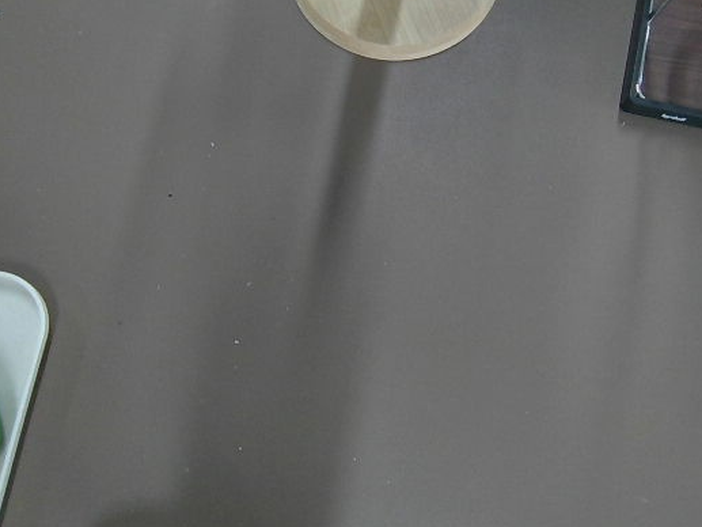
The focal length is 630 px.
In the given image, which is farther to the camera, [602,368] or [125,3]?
[125,3]

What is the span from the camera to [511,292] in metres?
0.394

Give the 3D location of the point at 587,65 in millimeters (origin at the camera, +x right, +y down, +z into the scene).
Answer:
(160, -134, 413)

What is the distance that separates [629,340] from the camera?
0.386 metres

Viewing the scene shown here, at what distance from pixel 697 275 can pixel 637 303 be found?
43 mm

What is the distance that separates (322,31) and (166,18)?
108 mm

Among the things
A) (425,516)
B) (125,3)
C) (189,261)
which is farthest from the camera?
(125,3)

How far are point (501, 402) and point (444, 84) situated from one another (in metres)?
0.210

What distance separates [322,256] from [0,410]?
0.709 ft

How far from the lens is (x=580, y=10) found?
41.9cm

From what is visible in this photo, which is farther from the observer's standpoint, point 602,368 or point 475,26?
point 475,26

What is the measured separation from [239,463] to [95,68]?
277mm

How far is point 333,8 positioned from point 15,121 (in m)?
0.224

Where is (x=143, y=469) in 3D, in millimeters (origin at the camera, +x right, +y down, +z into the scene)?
(-125, 124, 390)

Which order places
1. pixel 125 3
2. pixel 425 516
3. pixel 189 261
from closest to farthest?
pixel 425 516 → pixel 189 261 → pixel 125 3

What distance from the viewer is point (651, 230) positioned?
15.54 inches

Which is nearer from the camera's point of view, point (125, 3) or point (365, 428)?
point (365, 428)

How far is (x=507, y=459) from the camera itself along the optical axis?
0.380m

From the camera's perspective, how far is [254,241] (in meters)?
0.407

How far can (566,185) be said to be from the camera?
402 mm

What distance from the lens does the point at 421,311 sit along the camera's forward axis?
0.395m

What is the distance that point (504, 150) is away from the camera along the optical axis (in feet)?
1.336

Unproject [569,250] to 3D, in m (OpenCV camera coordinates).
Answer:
(0.140, -0.008, 0.396)
